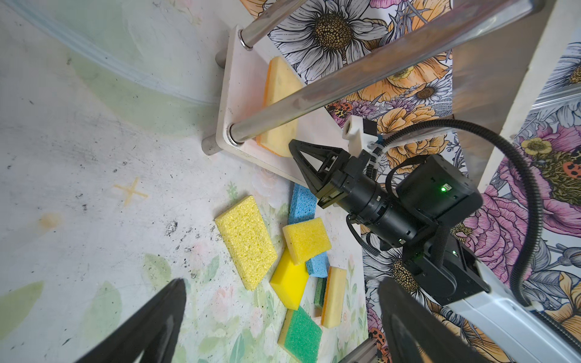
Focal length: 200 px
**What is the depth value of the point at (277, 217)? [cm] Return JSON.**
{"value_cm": 41.5}

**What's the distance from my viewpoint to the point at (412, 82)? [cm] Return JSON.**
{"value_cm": 65.6}

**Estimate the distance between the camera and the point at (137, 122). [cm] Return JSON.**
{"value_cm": 24.0}

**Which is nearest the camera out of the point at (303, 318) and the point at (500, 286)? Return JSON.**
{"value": "point at (500, 286)"}

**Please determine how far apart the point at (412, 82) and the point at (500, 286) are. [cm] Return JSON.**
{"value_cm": 58.6}

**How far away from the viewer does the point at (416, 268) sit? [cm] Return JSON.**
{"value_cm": 26.7}

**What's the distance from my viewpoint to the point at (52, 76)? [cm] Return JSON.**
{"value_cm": 19.0}

